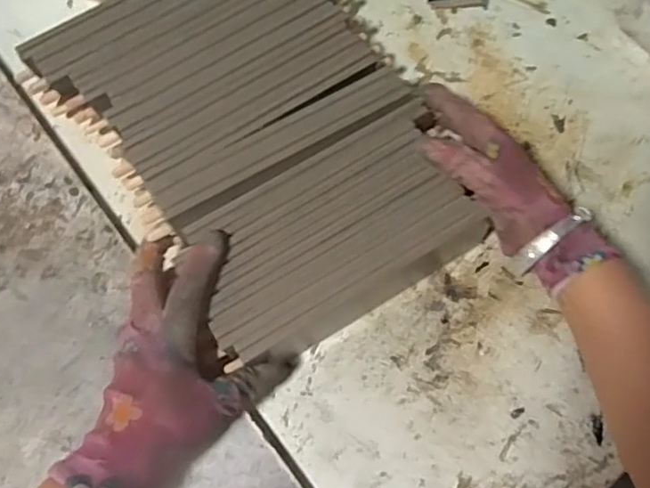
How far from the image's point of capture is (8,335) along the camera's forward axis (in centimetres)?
45.9

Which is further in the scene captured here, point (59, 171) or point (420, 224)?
point (59, 171)

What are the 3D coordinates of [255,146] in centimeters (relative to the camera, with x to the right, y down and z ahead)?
(-5.2, -7.4, 42.7)

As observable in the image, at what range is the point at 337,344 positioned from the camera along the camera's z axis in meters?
0.460

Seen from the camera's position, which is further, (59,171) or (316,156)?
(59,171)

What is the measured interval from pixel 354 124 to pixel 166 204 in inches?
5.88

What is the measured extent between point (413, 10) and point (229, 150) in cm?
24.0

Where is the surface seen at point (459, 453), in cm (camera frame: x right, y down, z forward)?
(10.0, 15.3, 43.7)

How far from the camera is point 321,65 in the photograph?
44.4 cm

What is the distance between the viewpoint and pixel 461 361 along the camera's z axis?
1.480ft

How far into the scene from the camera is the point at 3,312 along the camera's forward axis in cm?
46.4

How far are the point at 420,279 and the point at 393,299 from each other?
1.11 inches

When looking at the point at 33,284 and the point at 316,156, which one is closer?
the point at 316,156

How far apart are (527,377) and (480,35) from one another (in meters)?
0.305

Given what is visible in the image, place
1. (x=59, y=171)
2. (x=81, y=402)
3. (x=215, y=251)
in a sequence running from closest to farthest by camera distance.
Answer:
(x=215, y=251) → (x=81, y=402) → (x=59, y=171)

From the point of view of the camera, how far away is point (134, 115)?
17.43 inches

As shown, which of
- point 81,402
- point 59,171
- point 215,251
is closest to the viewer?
point 215,251

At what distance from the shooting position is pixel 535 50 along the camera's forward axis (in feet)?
1.687

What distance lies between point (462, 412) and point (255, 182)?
0.763 ft

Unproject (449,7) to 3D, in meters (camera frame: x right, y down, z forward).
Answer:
(0.117, -0.222, 0.519)

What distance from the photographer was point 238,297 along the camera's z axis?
40.5cm

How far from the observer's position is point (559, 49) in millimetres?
515

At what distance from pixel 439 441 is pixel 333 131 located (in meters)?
0.244
